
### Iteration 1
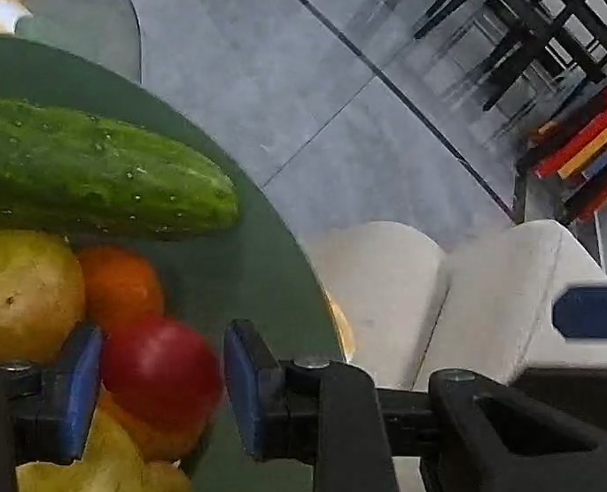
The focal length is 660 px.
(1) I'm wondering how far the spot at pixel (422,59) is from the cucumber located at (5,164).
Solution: about 2.319 m

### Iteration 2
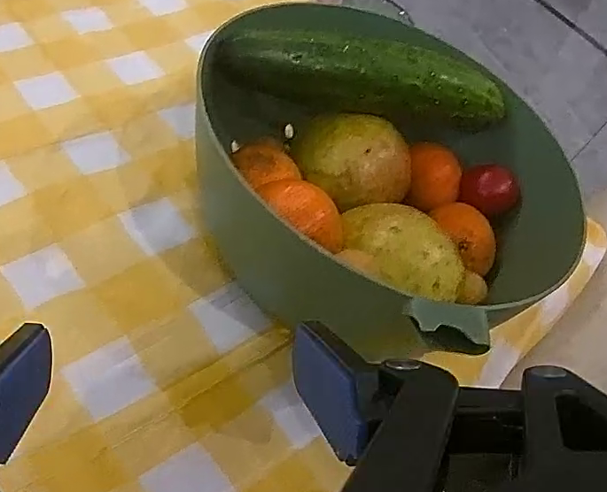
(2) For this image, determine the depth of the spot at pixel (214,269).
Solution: about 0.309 m
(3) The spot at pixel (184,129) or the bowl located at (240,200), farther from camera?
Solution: the spot at pixel (184,129)
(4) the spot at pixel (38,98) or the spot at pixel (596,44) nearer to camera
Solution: the spot at pixel (38,98)
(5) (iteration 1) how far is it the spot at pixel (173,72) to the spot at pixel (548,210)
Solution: about 1.496 m
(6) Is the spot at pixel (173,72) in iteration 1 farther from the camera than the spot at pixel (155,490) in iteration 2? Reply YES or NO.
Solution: YES
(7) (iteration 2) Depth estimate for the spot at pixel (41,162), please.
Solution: about 0.311 m
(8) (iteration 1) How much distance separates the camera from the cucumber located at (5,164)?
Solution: about 0.168 m
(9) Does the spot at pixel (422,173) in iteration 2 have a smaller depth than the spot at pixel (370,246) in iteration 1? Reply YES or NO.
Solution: YES
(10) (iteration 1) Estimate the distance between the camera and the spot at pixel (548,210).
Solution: about 2.190 m
